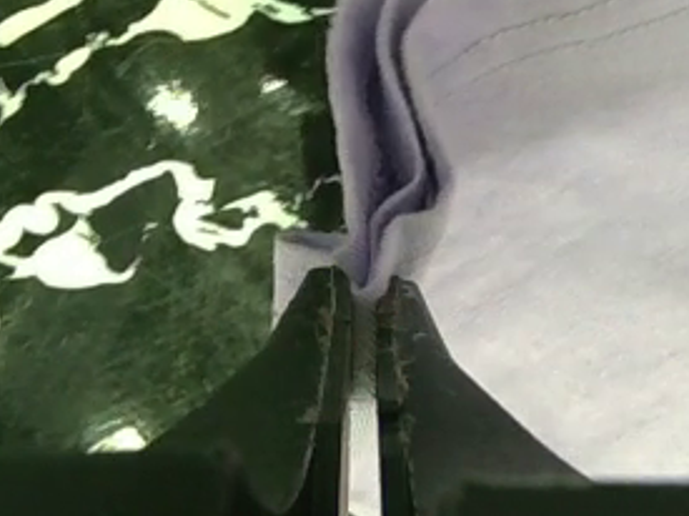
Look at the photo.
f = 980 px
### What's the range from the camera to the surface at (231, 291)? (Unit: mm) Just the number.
191

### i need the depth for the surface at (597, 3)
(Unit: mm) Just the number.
149

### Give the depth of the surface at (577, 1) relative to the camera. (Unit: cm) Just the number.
14.9

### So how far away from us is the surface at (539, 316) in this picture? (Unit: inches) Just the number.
7.3

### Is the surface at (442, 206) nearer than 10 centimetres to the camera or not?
No

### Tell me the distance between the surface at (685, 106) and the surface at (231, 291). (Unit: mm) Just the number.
90

